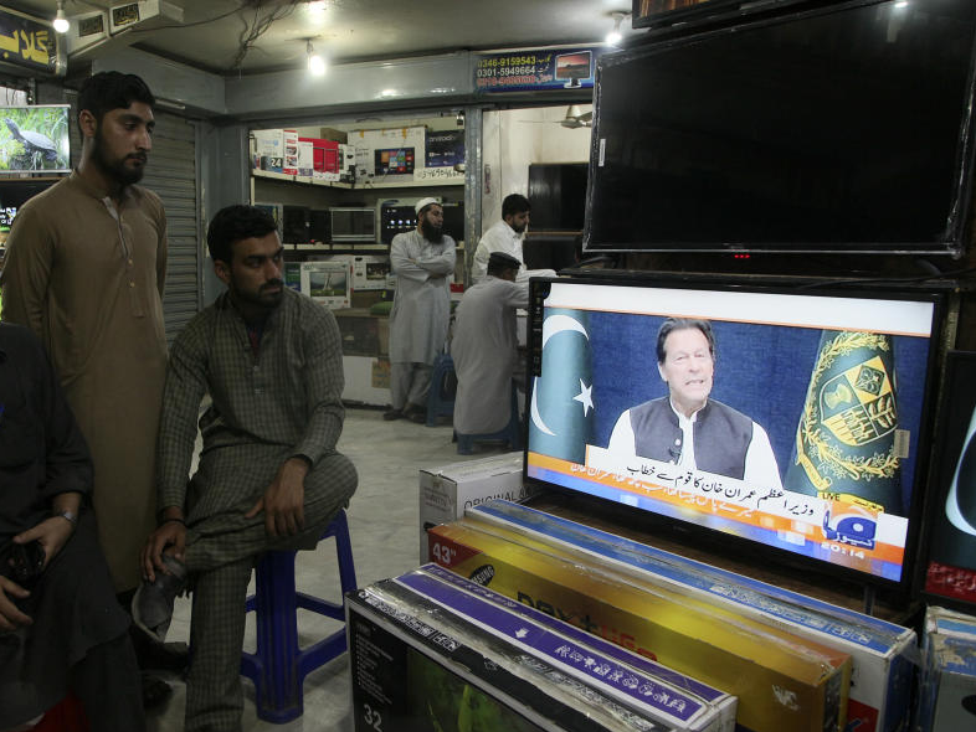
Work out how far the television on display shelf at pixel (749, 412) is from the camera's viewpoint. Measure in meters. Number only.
2.01
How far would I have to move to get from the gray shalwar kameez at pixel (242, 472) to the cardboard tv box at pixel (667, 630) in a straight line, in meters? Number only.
1.18
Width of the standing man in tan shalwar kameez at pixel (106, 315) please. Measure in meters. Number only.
0.40
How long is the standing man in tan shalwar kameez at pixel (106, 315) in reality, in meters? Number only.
1.64
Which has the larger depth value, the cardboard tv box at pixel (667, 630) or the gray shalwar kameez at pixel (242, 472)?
gray shalwar kameez
